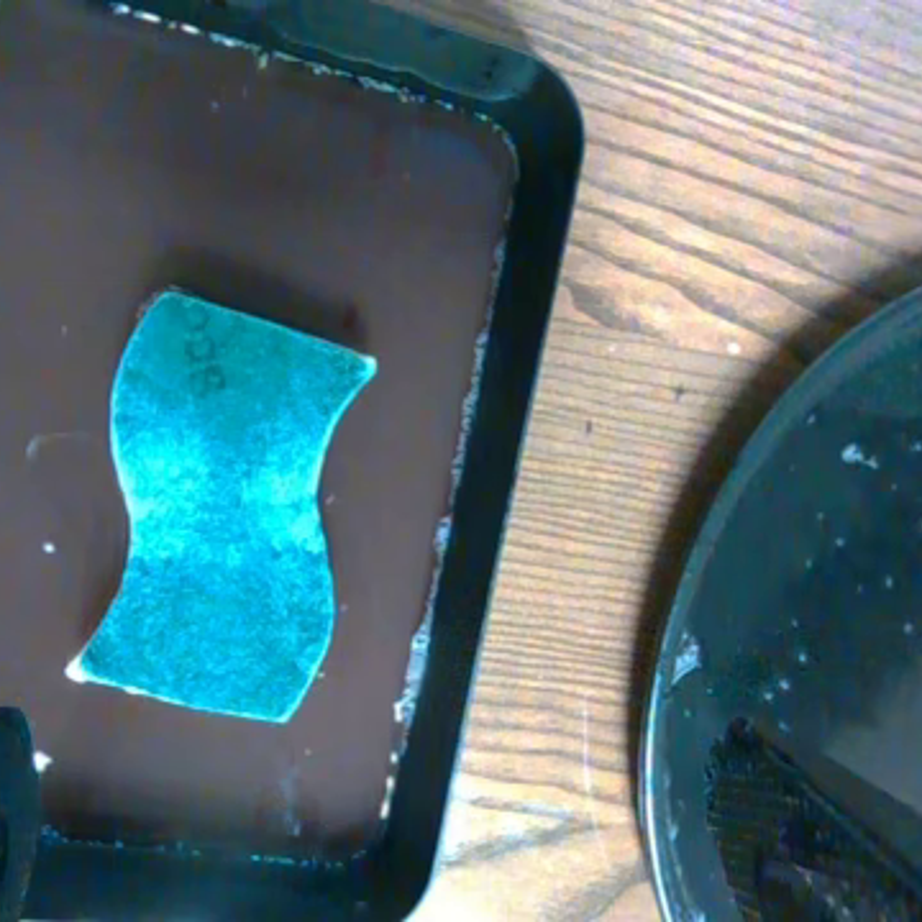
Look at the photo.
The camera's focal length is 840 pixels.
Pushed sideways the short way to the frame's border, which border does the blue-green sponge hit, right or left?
left
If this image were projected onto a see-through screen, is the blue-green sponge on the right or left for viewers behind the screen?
right
